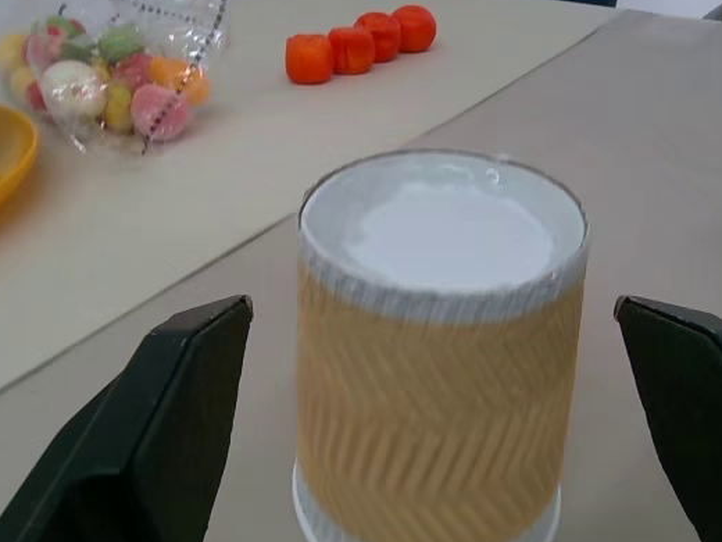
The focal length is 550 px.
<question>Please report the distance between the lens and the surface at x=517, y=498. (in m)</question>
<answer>Around 0.110 meters.</answer>
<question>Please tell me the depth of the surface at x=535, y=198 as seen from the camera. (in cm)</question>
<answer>Around 10.5 centimeters.</answer>
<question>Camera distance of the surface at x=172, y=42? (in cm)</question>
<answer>Around 35.3 centimeters.</answer>
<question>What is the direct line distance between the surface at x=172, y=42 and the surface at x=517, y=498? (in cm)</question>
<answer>Around 34.4 centimeters.</answer>
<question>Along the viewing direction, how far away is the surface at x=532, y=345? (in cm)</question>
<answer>Around 9.2 centimeters.</answer>
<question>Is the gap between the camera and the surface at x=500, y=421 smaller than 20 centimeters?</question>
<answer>Yes.</answer>
